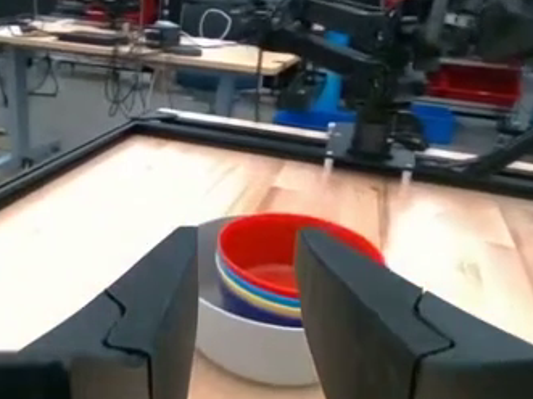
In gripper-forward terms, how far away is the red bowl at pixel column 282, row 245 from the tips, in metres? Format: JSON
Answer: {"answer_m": 0.269}
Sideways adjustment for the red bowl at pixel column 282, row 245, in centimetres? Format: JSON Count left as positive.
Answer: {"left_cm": -5.2}
